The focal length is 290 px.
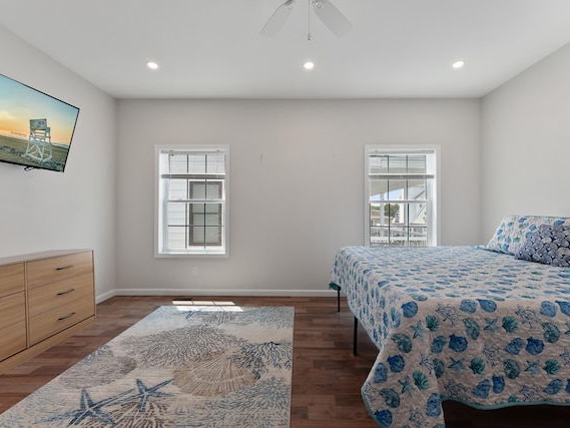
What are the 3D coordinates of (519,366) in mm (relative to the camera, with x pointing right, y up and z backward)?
(992, -643, -1193)

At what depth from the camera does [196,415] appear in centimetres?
161

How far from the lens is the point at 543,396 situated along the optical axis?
120cm

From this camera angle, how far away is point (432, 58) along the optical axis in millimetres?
2874

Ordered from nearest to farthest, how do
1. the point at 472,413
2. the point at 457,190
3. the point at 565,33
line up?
the point at 472,413 → the point at 565,33 → the point at 457,190

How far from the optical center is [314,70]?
3.15 meters

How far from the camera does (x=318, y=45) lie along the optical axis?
2670 millimetres

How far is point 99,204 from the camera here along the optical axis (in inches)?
147

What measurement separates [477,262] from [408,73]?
218 cm

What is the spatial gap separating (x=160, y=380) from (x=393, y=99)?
402cm

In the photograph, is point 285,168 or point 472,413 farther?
point 285,168

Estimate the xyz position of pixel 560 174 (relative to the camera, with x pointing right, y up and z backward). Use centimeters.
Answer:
(264, 37, -270)

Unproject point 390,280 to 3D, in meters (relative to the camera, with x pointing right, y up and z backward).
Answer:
(0.60, -0.37, -1.62)

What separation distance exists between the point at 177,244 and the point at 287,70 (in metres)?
2.74

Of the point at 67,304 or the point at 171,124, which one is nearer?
the point at 67,304

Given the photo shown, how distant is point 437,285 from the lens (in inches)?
58.9

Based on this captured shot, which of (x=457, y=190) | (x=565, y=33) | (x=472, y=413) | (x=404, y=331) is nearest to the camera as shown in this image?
(x=404, y=331)

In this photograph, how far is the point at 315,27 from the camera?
2418 millimetres

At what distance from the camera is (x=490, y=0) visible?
2061 millimetres

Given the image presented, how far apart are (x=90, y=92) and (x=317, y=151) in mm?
2888

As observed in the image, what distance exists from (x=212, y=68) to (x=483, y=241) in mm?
4011

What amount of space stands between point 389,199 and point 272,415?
3143 mm

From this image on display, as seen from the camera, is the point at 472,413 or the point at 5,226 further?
the point at 5,226
